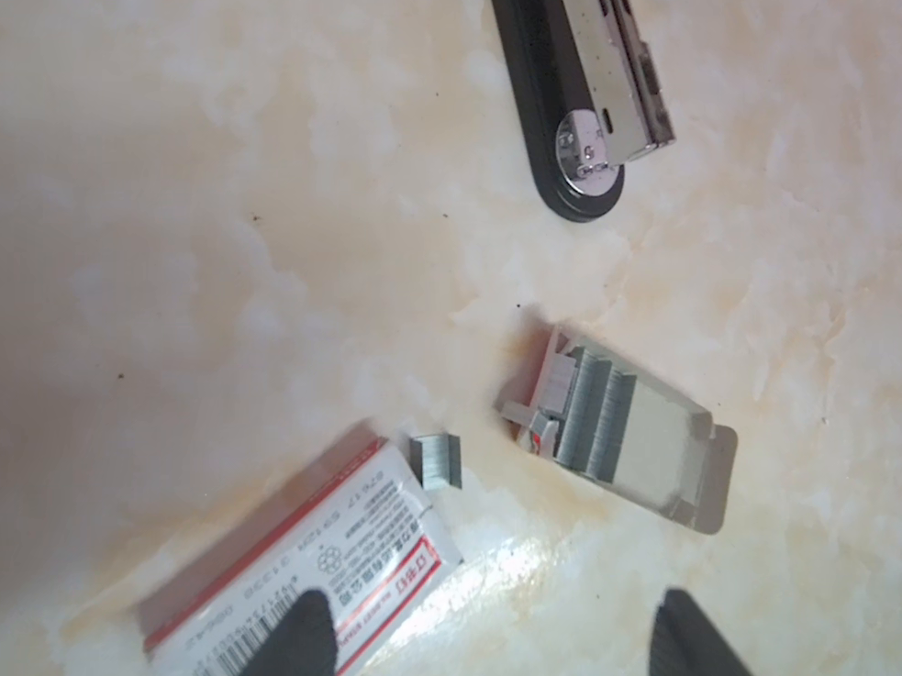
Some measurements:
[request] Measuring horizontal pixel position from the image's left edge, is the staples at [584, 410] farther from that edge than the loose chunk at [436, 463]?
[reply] yes
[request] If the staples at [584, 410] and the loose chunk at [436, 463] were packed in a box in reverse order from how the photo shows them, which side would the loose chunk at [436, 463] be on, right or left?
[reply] right
